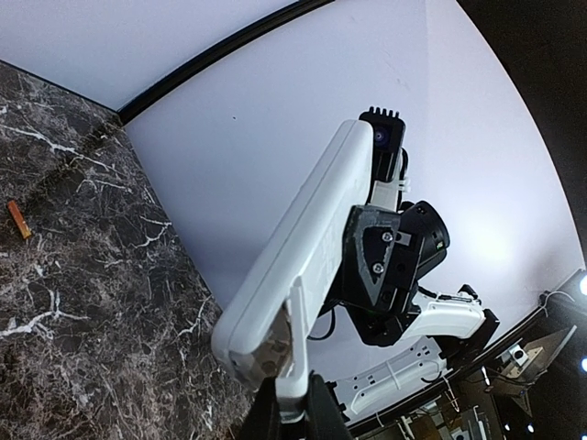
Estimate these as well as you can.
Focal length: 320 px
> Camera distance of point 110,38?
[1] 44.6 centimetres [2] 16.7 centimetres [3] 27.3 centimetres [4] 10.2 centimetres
[1]
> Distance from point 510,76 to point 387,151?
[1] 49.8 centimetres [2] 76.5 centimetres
[2]
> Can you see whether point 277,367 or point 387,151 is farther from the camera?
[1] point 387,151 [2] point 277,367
[1]
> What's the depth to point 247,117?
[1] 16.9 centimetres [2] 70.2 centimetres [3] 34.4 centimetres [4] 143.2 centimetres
[2]
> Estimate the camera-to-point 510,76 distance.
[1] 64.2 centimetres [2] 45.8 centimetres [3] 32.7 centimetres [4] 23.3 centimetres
[1]
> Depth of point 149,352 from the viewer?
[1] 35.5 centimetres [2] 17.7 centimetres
[1]
